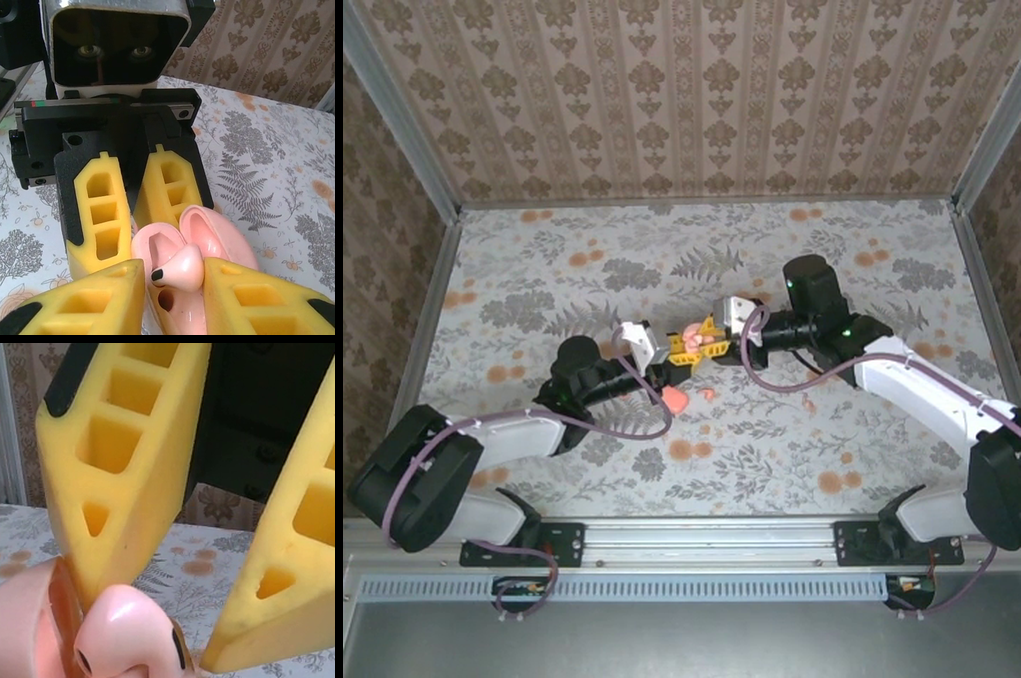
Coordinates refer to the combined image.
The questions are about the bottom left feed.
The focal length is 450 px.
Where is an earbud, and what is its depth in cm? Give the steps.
Position in the image: (124, 640)
Opposite edges: (119, 675), (155, 602)
Size in pixels = sqrt((155 - 119)**2 + (675 - 602)**2) = 81 px
Actual size ~ 1.4 cm
Distance = focal length * actual size / size in pixels = 450 * 1.4 / 81 = 7.8 cm
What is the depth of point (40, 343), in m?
0.72
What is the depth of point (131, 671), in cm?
8.0
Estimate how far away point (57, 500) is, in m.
0.08
